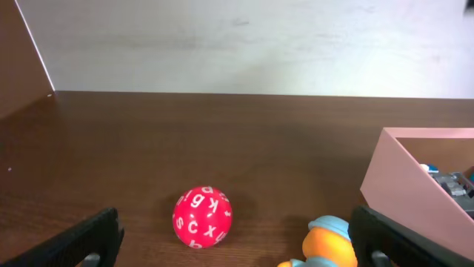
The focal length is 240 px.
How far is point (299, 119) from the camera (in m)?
0.50
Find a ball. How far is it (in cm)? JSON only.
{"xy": [203, 210], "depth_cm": 23.0}
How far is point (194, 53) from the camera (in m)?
0.57
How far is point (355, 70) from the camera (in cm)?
56.5
